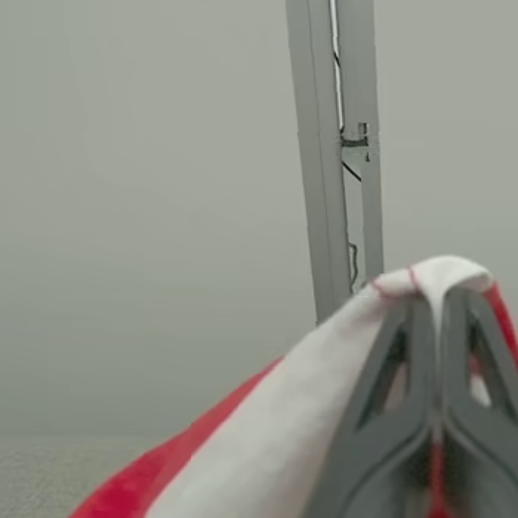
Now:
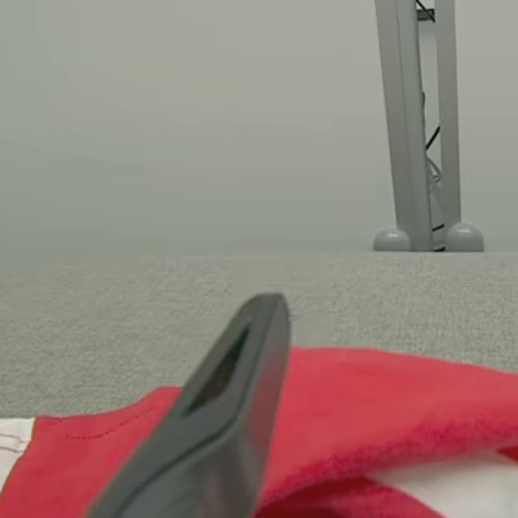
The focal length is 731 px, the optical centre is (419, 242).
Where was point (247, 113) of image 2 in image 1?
[172, 269]
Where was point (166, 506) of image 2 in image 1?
on the gripper
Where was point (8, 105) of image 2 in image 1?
out of view
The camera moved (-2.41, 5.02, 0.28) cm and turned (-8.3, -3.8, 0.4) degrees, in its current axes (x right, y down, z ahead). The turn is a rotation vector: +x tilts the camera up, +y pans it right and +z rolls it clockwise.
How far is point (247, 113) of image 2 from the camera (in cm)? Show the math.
Same point in image 1: (172, 269)
Lens distortion: small
Without the rotation = (172, 269) rotated by (8.3, 3.8, -0.4) degrees = (224, 165)
Shift in y = 165 - 113 = 52 px
Pixels from centre = 165 - 242 = -77 px
Depth = (focal length * move down - pixels from centre * move ahead) / shift = (731 * 5.02 - (-77) * 0.28) / 52 = (3669.62 - (-21.56)) / 52 = 3691.18 / 52 = 71.0 cm
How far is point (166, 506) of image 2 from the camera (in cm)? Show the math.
Same point in image 1: it moves with the camera, so can't triangulate
Depth by eye ~ 7.1 cm
